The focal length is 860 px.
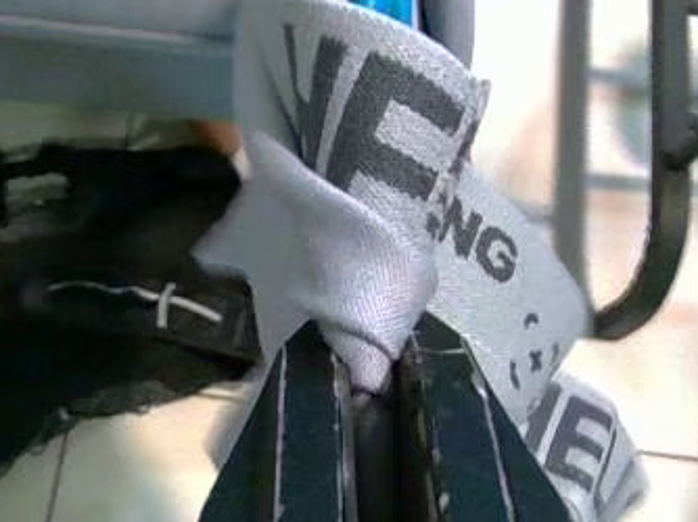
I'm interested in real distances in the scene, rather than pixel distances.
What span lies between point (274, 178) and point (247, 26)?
2.0 cm

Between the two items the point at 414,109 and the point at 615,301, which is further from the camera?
the point at 615,301

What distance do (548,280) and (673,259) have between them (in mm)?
616

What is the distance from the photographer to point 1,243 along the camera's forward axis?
0.738 metres

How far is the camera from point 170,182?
2.561ft

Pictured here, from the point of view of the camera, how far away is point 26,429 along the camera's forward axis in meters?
0.703

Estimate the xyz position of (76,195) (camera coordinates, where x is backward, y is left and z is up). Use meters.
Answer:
(-0.777, 0.254, 0.061)

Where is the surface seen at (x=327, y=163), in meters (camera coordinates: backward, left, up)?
(-0.093, 0.003, 0.011)

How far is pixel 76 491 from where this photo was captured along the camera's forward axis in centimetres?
75.8

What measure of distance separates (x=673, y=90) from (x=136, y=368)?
521mm

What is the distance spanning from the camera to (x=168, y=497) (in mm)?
760

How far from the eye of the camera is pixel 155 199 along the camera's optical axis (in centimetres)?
76.7

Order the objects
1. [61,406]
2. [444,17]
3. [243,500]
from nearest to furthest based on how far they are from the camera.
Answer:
[243,500]
[444,17]
[61,406]

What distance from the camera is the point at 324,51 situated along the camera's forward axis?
0.091 meters

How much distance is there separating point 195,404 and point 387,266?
728 mm

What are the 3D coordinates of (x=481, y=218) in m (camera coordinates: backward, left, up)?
(-0.134, -0.021, 0.007)

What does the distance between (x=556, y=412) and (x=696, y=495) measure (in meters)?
0.683

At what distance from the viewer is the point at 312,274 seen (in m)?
0.090

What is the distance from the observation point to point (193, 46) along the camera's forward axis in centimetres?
50.9

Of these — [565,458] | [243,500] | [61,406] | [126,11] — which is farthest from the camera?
[61,406]

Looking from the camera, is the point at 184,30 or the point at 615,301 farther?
the point at 615,301

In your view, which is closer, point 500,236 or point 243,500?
point 243,500
